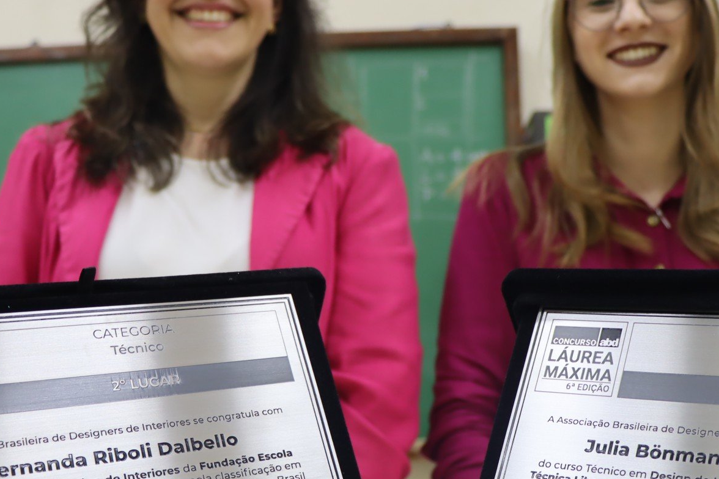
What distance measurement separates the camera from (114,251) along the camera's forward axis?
1.10 metres

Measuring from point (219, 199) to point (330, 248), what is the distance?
178 millimetres

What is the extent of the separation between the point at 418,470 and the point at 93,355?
162cm

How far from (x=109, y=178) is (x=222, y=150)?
16cm

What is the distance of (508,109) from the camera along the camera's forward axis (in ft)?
7.40

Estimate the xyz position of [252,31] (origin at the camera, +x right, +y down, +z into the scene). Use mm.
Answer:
(-159, -312, 1234)

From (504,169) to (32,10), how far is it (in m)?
1.76

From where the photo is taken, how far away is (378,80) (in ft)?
7.58

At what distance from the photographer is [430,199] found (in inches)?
89.0

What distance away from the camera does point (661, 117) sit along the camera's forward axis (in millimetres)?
1219

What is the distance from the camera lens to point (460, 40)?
2290 millimetres

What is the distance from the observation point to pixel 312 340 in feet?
1.84

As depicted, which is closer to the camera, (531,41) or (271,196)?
(271,196)

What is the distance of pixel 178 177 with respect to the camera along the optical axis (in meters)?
1.18

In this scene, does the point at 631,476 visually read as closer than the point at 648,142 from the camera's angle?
Yes

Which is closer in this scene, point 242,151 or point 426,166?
point 242,151

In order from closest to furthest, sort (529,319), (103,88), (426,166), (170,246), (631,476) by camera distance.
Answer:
(631,476) < (529,319) < (170,246) < (103,88) < (426,166)

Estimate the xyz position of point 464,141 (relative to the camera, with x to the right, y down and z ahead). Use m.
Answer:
(0.30, -0.28, 2.28)

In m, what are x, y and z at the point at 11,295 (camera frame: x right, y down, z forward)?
(-0.21, 0.04, 0.51)

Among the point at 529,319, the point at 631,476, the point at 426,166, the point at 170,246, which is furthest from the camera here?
the point at 426,166

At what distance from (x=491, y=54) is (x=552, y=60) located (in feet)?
3.44

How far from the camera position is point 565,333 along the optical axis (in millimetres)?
536

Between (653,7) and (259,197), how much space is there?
0.64m
